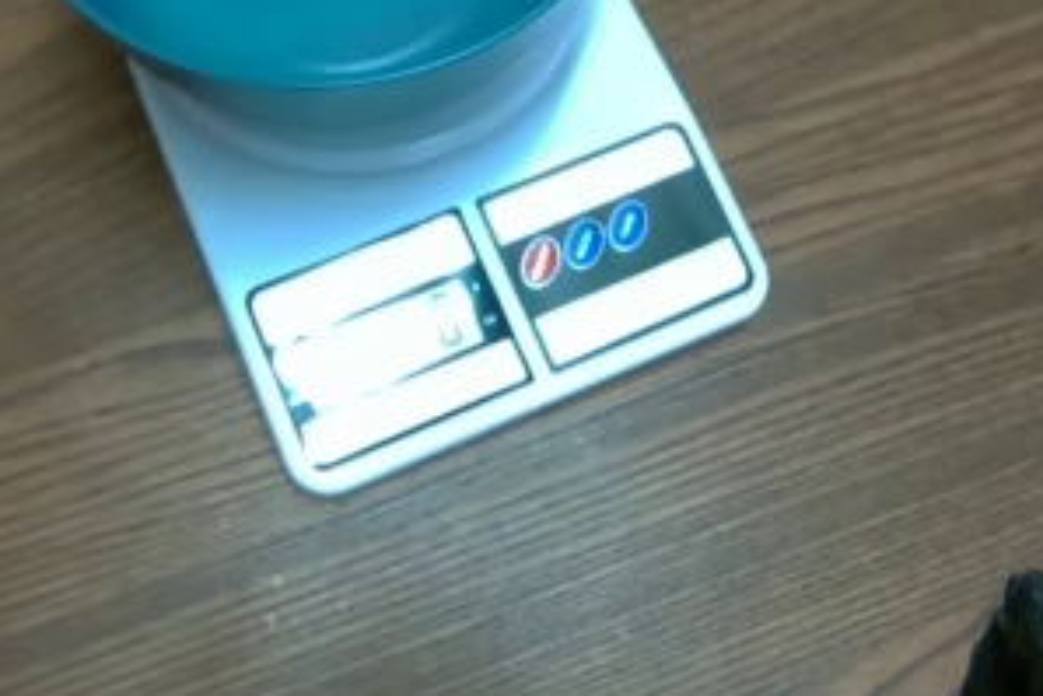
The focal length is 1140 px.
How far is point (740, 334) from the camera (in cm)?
34.7
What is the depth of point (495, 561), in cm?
32.4
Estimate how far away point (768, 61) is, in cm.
37.8
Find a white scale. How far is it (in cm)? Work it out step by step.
Location: (481, 264)
Edge pixels: (218, 288), (689, 108)
Span in the image = sqrt((689 - 218)**2 + (288 - 108)**2) = 504 px
Actual span ~ 15.1 cm
Depth = focal length * actual span / span in the image = 1140 * 15.1 / 504 = 34.2 cm
